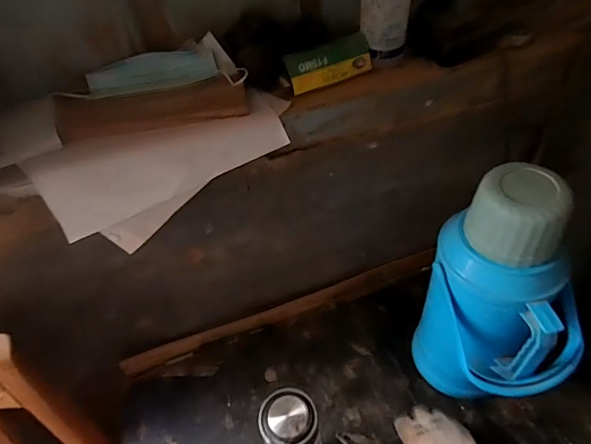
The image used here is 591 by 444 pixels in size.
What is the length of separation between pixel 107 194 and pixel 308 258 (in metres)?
0.353

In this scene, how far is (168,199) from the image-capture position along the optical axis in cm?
54.4

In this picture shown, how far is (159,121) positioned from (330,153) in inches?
9.14

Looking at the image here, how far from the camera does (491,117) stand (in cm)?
62.9

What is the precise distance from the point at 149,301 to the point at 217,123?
1.055 feet

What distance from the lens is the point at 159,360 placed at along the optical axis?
2.489 ft

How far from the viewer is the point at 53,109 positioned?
53.7cm

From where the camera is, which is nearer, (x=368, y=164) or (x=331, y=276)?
(x=368, y=164)

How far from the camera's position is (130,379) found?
73.5 cm

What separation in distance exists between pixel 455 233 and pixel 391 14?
11.20 inches

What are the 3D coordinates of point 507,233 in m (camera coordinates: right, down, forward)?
(0.225, 0.012, 0.450)

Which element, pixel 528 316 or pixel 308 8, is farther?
pixel 308 8

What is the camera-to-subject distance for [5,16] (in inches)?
19.88

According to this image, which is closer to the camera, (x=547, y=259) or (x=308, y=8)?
(x=547, y=259)

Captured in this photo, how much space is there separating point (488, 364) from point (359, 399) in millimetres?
216

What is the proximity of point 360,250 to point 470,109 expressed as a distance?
296 mm

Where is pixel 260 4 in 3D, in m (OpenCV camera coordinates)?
(-0.048, -0.305, 0.593)

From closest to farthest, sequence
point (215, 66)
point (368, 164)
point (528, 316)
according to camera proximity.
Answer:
1. point (528, 316)
2. point (215, 66)
3. point (368, 164)

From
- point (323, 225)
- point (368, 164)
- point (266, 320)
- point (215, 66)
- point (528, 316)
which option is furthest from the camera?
point (266, 320)

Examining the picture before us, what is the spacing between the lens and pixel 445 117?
610mm

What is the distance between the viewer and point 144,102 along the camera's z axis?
556 mm

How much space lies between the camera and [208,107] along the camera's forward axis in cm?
54.8

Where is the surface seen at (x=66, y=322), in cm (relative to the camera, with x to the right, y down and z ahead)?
(-33.8, 14.8, 62.5)
